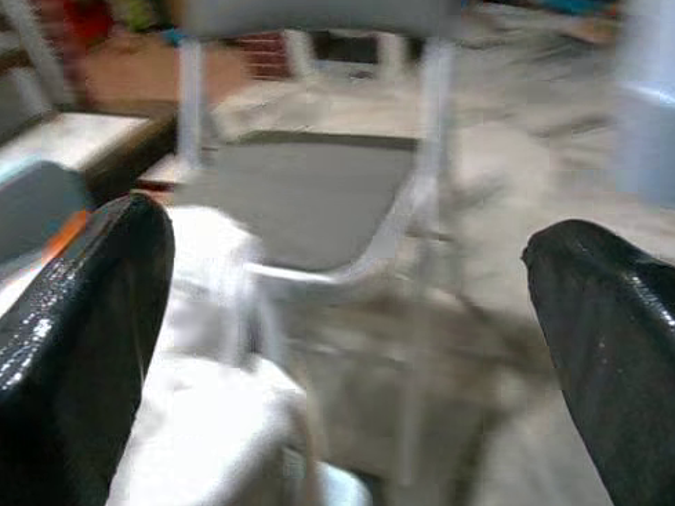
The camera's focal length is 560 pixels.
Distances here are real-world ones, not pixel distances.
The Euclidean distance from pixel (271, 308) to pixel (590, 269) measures 32 centimeters.
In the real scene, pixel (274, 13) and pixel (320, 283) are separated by 46 centimeters, point to point.
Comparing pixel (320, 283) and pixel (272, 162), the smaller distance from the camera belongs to pixel (320, 283).
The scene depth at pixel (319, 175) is 84 centimeters.
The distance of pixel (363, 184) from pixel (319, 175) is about 7 centimeters.
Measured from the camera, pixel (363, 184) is 81 centimeters away.
